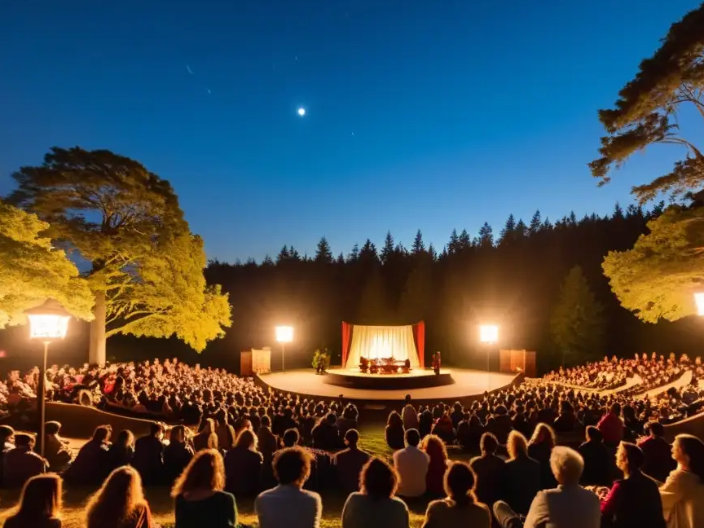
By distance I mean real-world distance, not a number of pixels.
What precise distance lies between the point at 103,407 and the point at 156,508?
5.82 m

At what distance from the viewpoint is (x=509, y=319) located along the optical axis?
30.5 metres

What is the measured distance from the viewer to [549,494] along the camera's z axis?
2.90m

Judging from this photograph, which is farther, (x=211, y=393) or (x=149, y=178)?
(x=149, y=178)

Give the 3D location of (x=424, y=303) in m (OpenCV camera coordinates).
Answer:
(5.10, 2.75, 31.40)

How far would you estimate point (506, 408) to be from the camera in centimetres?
848

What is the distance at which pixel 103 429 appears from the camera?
555 cm

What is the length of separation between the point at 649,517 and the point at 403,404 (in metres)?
9.49

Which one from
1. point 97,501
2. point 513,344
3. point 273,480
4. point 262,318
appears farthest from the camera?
point 262,318

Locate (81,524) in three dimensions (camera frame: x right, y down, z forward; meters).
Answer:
(-2.47, 2.38, 4.27)

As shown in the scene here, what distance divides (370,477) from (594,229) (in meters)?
43.1

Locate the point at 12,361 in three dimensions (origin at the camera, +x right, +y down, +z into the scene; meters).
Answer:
(-14.36, 4.16, 20.16)

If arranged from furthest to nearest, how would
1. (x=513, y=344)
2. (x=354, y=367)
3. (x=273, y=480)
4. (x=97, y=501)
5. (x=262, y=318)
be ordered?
(x=262, y=318)
(x=513, y=344)
(x=354, y=367)
(x=273, y=480)
(x=97, y=501)

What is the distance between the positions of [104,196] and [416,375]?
1211cm

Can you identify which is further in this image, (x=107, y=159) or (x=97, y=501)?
(x=107, y=159)

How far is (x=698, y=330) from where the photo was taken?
27.9 m

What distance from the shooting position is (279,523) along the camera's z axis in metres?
2.73

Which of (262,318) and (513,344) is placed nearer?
(513,344)

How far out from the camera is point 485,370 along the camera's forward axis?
21.3 meters

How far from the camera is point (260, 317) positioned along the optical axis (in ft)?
123

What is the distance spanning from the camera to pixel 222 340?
118 feet

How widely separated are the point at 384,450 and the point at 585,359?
20575mm

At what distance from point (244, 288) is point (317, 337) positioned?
10.3 meters
